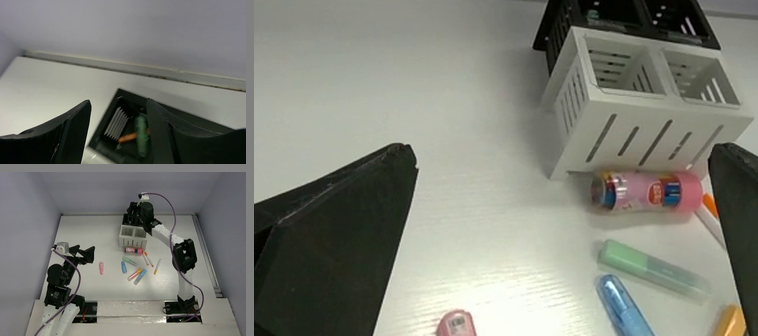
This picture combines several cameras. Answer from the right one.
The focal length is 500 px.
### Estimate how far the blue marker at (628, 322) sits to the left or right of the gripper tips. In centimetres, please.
Should be 5 centimetres to the right.

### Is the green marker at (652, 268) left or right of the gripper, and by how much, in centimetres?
Something like 8 centimetres to the right.

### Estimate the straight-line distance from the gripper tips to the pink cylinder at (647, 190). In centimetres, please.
Distance is 39 centimetres.

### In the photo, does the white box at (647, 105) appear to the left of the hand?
No.

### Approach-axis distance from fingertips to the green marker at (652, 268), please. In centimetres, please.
Around 10 centimetres forward.

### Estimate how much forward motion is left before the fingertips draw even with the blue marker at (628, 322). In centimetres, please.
Around 4 centimetres forward.

